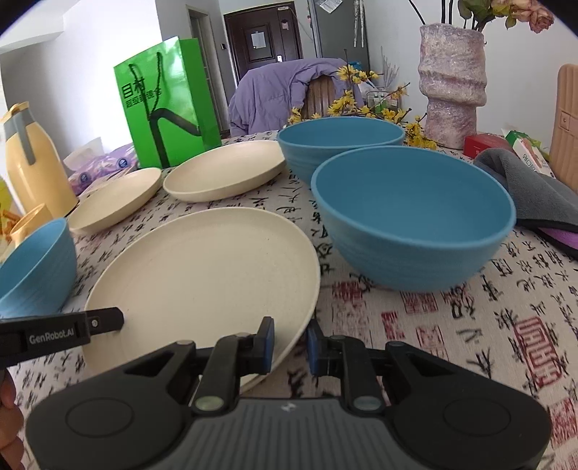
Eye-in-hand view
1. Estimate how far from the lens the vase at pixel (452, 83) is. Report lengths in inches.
12.3
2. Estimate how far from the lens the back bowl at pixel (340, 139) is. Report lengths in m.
0.328
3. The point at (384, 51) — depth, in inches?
62.2
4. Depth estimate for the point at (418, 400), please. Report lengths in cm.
5.3
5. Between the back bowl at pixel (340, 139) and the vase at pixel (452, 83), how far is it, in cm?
24.2
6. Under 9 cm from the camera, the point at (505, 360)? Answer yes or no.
no
